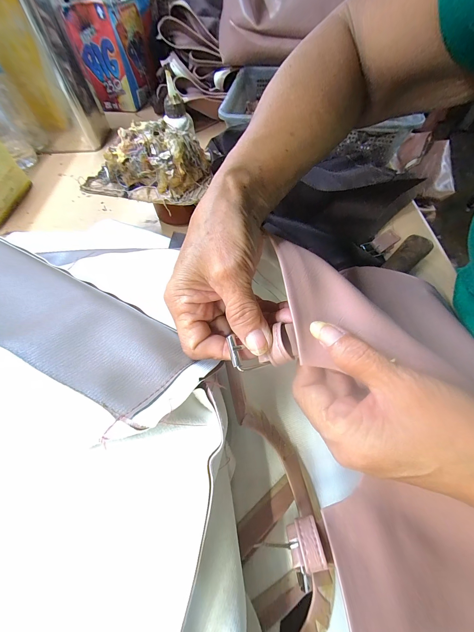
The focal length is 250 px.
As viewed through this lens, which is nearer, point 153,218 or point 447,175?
point 153,218

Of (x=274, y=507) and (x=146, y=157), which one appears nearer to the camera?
(x=274, y=507)

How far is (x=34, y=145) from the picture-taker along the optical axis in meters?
0.51

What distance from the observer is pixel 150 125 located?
28.3 centimetres

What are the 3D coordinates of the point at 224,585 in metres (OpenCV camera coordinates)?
(-0.006, 0.137, 0.126)

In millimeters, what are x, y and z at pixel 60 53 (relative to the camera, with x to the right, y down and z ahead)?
(-325, -482, 455)

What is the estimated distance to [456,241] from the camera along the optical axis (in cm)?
136.0

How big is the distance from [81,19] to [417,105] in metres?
0.67

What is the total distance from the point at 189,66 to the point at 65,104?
271mm

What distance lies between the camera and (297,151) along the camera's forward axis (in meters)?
0.18

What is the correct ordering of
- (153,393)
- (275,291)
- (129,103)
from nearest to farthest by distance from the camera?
1. (153,393)
2. (275,291)
3. (129,103)

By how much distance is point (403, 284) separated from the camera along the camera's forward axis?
262 millimetres

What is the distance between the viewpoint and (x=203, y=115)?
0.55 meters

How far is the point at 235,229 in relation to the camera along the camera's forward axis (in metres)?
0.14

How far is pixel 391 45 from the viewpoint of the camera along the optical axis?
0.574ft

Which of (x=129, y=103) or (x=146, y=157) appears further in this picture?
(x=129, y=103)

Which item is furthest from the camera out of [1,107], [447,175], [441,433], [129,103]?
[447,175]

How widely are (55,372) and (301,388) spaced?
13.2 centimetres

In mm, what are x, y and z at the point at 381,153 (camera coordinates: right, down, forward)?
(232, -261, 396)

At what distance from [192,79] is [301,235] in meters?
0.50

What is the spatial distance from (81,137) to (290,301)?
0.60 meters

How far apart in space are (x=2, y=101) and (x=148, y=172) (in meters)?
0.43

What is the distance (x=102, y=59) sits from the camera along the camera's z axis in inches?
21.30
